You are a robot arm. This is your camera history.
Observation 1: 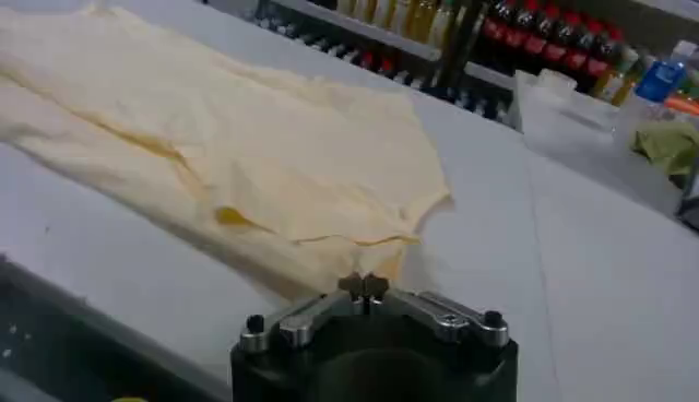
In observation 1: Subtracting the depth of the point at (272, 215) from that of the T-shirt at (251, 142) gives 0.085 m.
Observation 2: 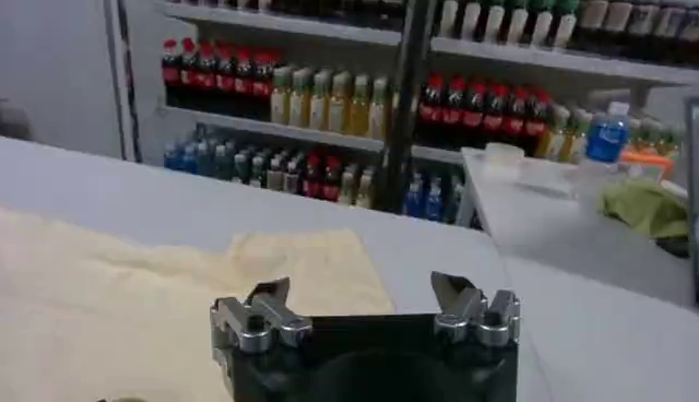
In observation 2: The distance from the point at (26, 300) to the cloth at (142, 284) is 0.089 m.
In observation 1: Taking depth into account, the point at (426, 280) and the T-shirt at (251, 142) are 0.228 m apart.
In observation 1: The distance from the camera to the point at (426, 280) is 0.296 m.
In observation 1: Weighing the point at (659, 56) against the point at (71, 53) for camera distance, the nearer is the point at (71, 53).
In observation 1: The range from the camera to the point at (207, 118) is 0.396 m.
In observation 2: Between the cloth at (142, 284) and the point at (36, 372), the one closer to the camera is the point at (36, 372).
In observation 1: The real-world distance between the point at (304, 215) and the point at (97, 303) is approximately 0.156 m.
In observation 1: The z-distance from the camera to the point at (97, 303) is 0.209 m.
